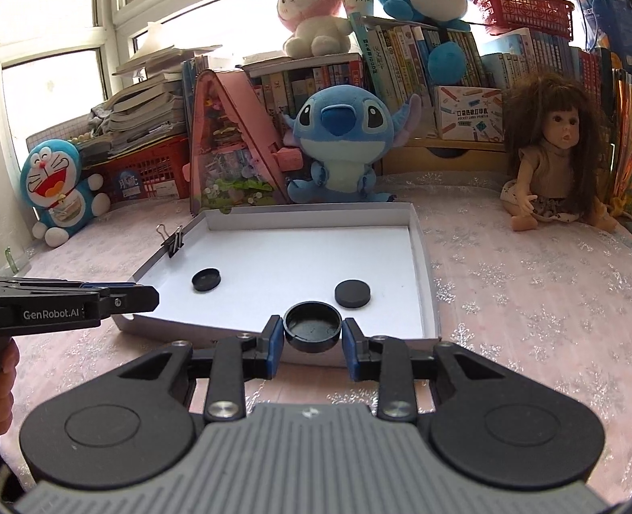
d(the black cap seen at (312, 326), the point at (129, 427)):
11.6 cm
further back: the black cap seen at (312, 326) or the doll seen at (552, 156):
the doll
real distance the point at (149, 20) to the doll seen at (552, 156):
104.6 cm
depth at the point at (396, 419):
5.5 cm
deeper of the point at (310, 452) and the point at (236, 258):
the point at (236, 258)
